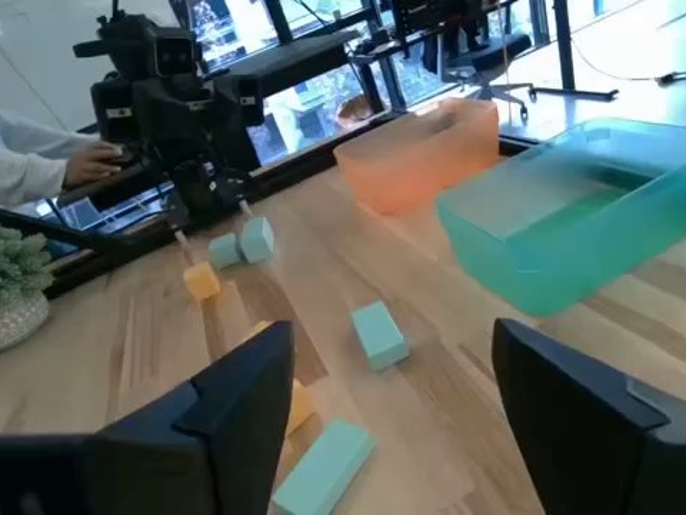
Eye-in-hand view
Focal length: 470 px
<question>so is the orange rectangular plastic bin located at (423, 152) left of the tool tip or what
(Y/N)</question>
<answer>N</answer>
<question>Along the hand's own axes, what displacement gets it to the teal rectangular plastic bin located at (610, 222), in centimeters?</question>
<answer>Right 15.8 cm, down 2.9 cm, forward 19.9 cm</answer>
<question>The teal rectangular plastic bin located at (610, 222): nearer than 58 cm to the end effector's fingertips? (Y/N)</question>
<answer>Y</answer>
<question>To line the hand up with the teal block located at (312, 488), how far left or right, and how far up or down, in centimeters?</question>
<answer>Left 3.5 cm, down 15.8 cm</answer>
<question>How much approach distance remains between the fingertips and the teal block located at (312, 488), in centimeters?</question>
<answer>About 10.3 cm</answer>
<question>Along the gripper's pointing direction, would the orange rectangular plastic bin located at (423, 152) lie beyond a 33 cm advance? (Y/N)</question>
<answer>Y</answer>
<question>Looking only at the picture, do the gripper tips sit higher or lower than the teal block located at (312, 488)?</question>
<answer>Higher</answer>
